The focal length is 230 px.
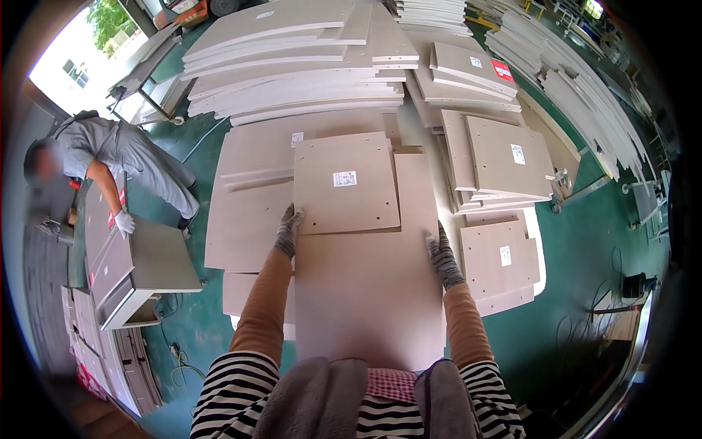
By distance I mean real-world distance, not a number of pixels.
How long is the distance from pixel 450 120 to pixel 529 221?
1.541 feet

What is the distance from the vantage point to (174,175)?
1.274m

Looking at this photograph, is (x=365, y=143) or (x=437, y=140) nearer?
(x=365, y=143)

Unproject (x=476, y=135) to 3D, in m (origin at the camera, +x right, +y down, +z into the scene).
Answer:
(0.352, -0.205, 0.496)

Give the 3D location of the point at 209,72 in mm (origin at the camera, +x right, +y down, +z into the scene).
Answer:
(-425, -445, 513)

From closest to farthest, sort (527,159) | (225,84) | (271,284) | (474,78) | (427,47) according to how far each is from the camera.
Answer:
(271,284) < (527,159) < (225,84) < (474,78) < (427,47)

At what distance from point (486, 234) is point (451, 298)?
0.297m

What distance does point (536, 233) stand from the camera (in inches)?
22.99

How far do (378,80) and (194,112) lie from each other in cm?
63.8

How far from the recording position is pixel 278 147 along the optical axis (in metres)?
0.738

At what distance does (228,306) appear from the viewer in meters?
0.631

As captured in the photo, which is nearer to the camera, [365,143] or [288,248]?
[288,248]

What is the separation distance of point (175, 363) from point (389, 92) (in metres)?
2.659

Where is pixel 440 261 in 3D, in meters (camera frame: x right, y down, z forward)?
(0.221, 0.110, 0.478)

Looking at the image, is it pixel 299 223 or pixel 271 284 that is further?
pixel 299 223

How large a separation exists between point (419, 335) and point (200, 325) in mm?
1758

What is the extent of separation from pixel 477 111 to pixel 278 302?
821 millimetres

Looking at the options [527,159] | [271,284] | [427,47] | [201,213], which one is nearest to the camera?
[271,284]

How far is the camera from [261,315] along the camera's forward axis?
0.356 metres

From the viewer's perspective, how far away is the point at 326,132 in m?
0.755

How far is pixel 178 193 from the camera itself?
128.8 centimetres

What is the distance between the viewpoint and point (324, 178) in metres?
0.599

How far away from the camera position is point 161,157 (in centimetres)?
115.0
